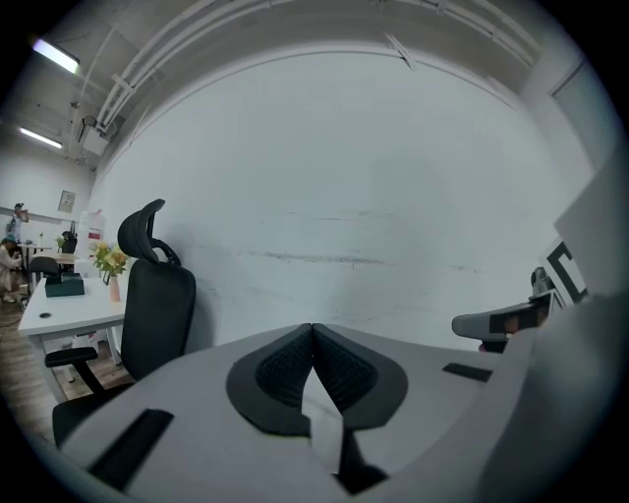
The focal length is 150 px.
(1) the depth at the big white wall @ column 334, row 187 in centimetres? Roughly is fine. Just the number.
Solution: 34
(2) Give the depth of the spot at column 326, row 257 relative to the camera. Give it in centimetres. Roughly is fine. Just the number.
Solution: 33
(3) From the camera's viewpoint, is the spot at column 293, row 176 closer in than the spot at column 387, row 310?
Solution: no
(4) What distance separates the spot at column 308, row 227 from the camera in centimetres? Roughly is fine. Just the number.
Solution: 34
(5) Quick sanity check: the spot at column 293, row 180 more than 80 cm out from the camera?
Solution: no
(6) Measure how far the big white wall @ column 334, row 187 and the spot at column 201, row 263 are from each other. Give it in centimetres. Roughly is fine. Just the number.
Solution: 43
